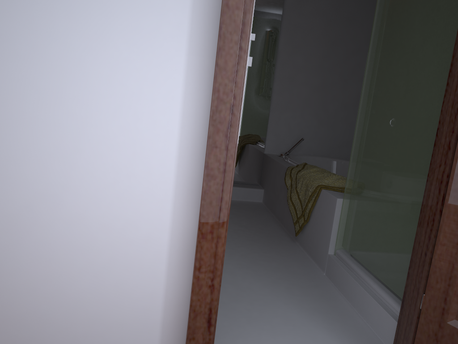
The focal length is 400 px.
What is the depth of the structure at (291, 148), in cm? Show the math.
Endpoints: (280, 156), (304, 138)
True size ~ 28.2 cm
Size in the image = sqrt((304 - 280)**2 + (156 - 138)**2) = 30 px
Depth = focal length * true size / size in the image = 400 * 28.2 / 30 = 376.0 cm
